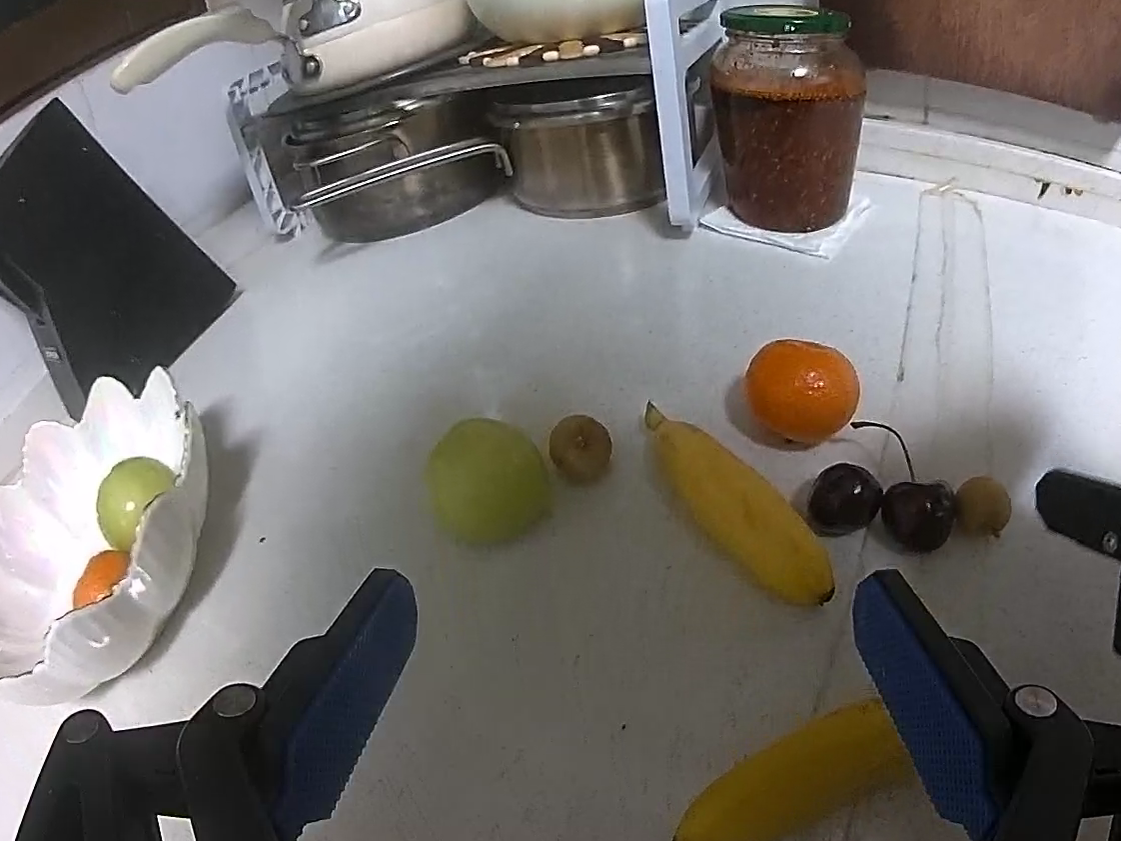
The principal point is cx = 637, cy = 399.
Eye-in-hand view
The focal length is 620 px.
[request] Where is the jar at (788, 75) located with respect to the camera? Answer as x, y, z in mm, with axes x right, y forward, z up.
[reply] (90, 314, 195)
